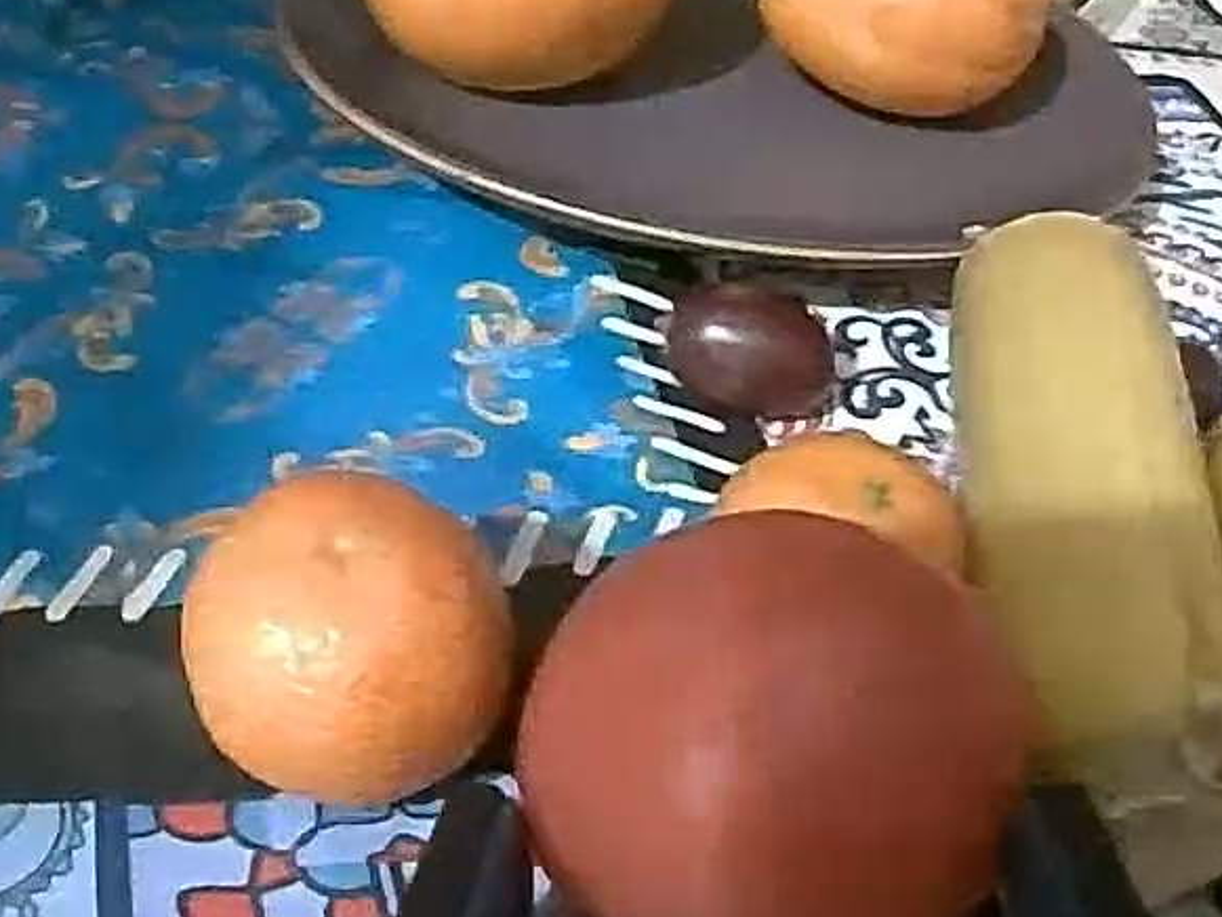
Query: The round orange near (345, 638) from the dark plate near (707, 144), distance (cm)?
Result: 15.8 cm
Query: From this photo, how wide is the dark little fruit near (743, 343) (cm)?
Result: 2.6 cm
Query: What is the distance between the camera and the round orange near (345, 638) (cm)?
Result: 12.3 cm
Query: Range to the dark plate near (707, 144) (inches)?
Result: 10.0 in
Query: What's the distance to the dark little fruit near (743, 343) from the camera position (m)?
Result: 0.200 m
